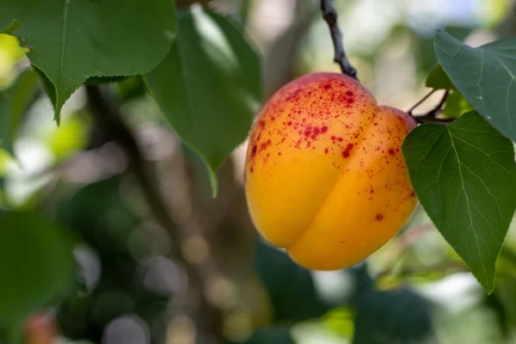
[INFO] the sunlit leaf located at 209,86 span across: 3.3 centimetres
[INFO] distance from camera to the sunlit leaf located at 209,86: 29.5 centimetres
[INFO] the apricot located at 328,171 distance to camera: 24.1 centimetres
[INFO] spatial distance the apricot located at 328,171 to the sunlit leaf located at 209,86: 6.8 centimetres
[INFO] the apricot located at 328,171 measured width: 4.9 centimetres
